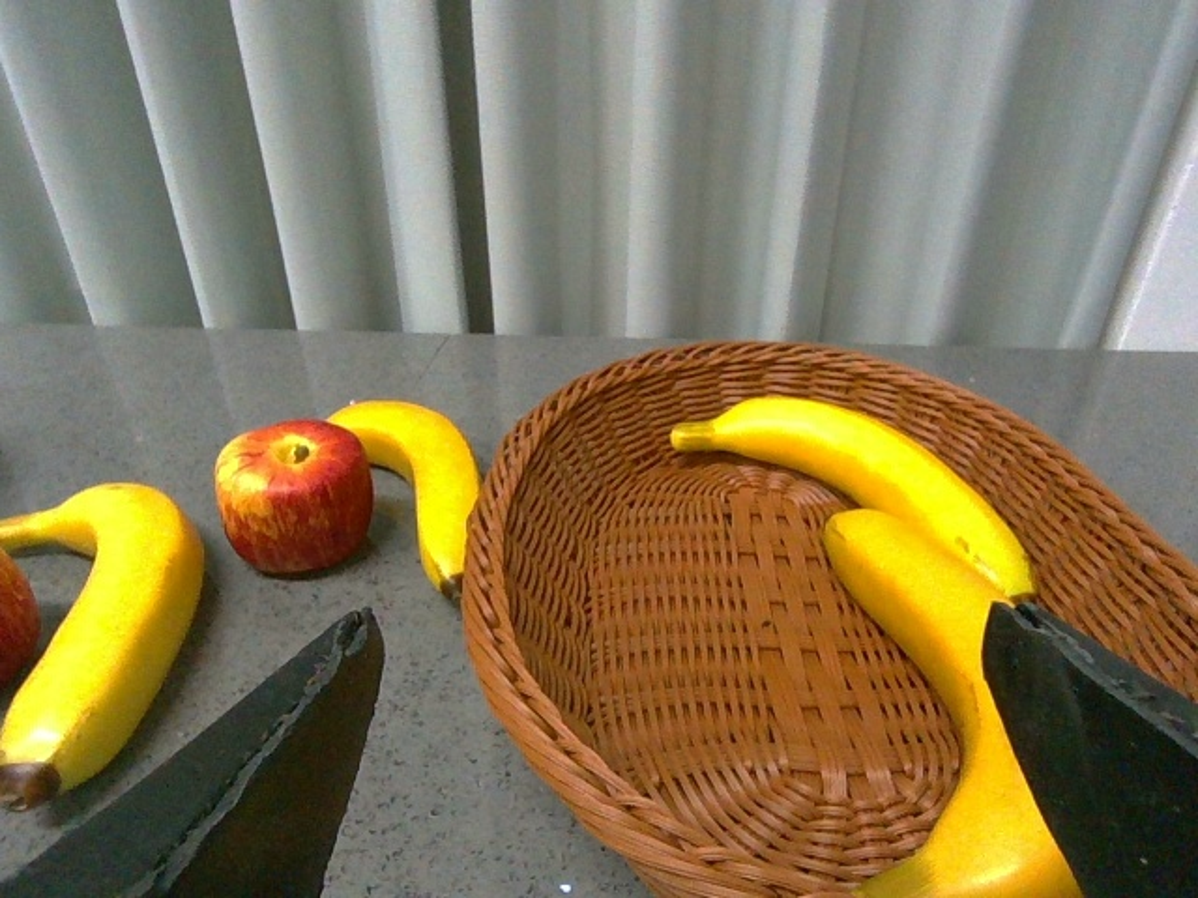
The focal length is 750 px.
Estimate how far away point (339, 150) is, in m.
0.61
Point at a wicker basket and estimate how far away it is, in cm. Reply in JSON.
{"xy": [680, 665], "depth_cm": 29.4}
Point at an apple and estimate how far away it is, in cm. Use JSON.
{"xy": [292, 477], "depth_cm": 33.8}
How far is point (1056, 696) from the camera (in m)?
0.09
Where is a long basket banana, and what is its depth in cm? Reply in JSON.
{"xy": [987, 850], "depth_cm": 18.7}
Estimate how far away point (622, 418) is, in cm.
40.6
